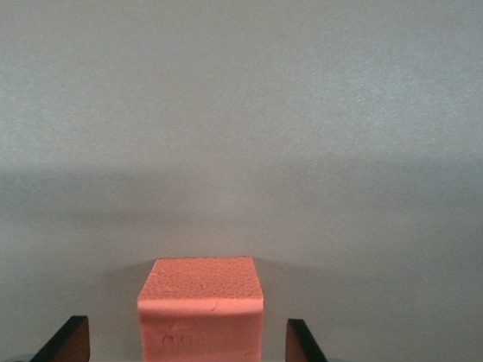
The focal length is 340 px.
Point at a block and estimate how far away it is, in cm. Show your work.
Pixel: (200, 304)
Endpoints: (142, 335), (260, 335)
Size in pixels = 260 − 142 = 118 px
True size ≈ 5.5 cm
Distance from the camera = focal length × true size ÷ size in pixels = 340 × 5.5 ÷ 118 = 15.8 cm
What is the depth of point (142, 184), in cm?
20.1
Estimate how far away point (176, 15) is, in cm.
18.2
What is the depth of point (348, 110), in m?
0.189
